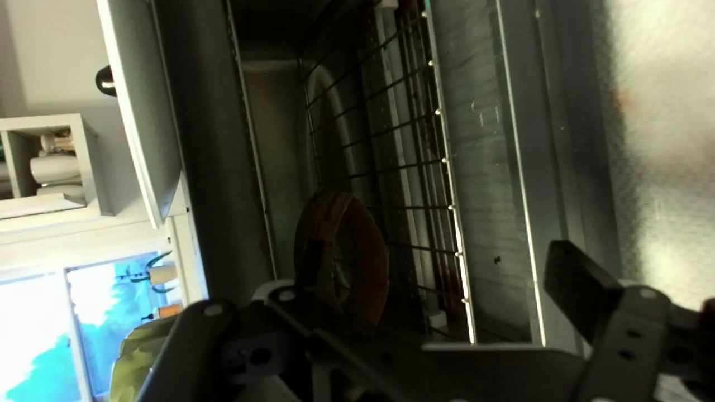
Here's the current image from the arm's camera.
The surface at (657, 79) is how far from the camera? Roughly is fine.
7 inches.
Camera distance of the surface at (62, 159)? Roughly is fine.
60 inches.
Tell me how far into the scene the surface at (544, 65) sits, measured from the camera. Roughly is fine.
9 inches.
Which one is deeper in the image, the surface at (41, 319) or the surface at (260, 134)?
The surface at (41, 319).
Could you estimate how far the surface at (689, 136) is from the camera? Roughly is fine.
7 inches.
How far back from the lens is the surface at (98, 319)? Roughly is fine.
73 inches.
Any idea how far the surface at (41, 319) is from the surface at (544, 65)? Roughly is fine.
86 inches.
